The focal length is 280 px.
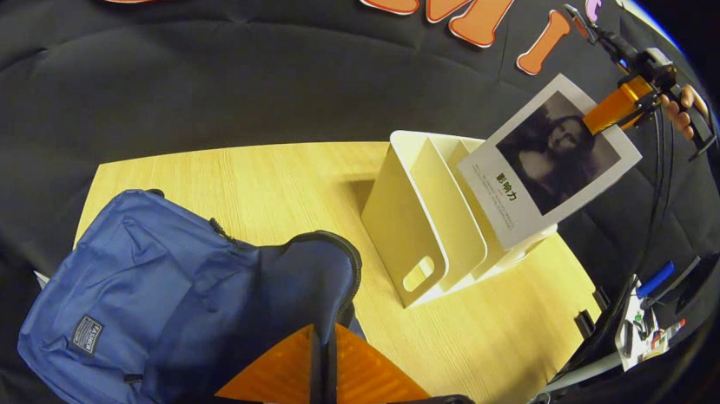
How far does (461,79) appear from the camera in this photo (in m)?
0.648

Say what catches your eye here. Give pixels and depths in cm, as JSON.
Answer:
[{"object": "schoolbag", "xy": [152, 308], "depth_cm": 22.1}]

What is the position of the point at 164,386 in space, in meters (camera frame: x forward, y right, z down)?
(0.165, -0.185, 0.211)

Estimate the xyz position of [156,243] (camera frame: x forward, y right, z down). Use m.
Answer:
(0.270, -0.246, 0.055)

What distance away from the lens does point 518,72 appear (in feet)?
2.230

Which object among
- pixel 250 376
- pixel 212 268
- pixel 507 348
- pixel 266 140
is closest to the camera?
pixel 250 376

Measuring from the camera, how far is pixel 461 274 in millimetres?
432

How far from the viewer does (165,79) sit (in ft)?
1.178

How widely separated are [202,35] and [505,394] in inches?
34.79

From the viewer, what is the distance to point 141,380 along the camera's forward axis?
15.9cm

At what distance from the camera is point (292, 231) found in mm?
475

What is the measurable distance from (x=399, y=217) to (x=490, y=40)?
1.844 ft

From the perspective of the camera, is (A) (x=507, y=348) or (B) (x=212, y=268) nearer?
(B) (x=212, y=268)

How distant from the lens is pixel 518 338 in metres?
0.438

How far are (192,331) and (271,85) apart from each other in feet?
1.619

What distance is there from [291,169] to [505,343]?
612mm

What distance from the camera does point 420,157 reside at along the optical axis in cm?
50.3

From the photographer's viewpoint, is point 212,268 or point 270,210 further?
point 270,210
